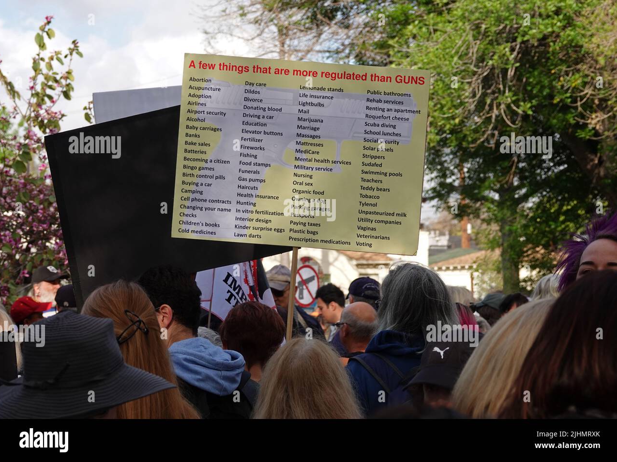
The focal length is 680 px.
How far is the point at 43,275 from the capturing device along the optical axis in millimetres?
6051

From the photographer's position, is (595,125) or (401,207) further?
(595,125)

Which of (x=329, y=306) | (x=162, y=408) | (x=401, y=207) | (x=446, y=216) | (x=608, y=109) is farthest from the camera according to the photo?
(x=446, y=216)

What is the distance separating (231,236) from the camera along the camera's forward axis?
3.79 meters

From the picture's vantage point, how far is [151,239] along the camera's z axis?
410cm

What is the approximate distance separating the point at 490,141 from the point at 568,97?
1.96 meters

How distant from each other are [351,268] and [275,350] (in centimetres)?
3880

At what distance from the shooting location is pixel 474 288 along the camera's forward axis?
38.2m

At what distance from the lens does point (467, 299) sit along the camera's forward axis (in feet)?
16.8

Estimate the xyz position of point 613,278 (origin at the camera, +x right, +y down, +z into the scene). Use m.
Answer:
(0.72, 0.11, 1.59)

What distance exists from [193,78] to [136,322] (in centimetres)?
193

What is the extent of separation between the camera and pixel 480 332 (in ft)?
16.7

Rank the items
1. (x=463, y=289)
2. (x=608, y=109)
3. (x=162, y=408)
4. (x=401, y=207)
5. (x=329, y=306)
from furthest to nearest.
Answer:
(x=608, y=109) → (x=329, y=306) → (x=463, y=289) → (x=401, y=207) → (x=162, y=408)

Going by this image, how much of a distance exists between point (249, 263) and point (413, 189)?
1793mm

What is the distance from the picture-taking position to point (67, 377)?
1.78 meters

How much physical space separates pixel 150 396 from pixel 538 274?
582 inches

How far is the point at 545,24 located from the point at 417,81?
8.99m

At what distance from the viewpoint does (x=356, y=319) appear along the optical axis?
13.0ft

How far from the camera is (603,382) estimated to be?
4.83 feet

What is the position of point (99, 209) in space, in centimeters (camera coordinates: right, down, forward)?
(-124, -12, 400)

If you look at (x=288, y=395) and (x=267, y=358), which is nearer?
(x=288, y=395)

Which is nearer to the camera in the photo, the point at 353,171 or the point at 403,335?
the point at 403,335

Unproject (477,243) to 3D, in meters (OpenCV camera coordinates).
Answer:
(5.46, 0.41, 21.77)
